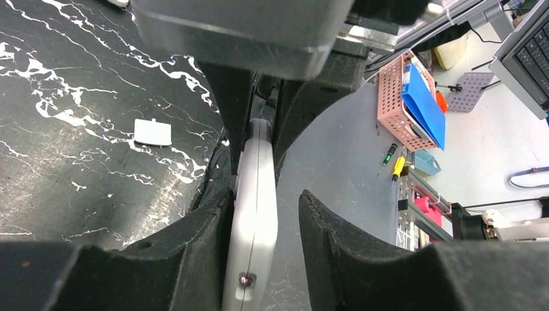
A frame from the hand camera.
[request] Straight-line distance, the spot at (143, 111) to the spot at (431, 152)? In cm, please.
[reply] 259.9 cm or so.
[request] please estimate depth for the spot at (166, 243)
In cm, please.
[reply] Estimated at 7.4 cm.
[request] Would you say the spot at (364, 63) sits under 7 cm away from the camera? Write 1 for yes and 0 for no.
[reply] 0
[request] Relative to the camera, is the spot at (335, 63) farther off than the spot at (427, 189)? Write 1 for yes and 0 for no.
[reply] 0
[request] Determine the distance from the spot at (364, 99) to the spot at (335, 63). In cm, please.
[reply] They're about 73.9 cm apart.
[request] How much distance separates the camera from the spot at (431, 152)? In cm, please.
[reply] It's 244.1 cm away.
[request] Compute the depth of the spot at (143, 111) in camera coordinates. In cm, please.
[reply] I'd estimate 39.3 cm.
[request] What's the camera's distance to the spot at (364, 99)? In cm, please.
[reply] About 78.7 cm.
